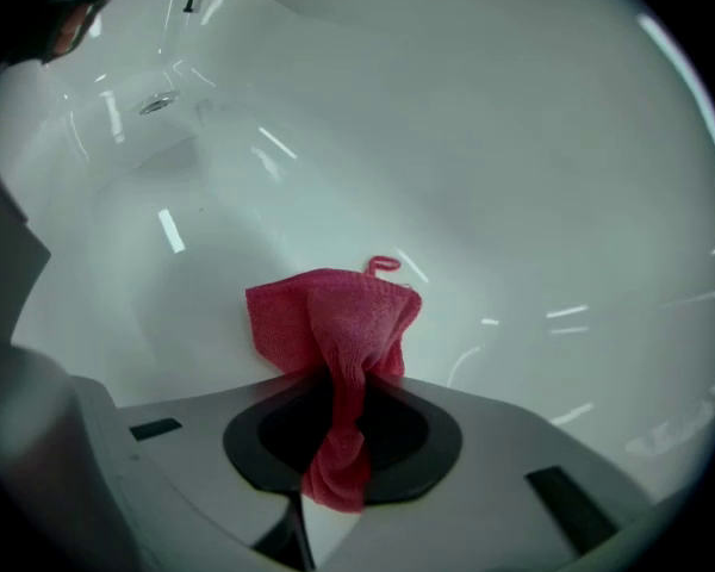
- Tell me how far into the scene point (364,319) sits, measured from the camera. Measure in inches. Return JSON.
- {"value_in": 4}
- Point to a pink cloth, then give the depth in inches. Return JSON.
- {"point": [335, 324], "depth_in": 4}
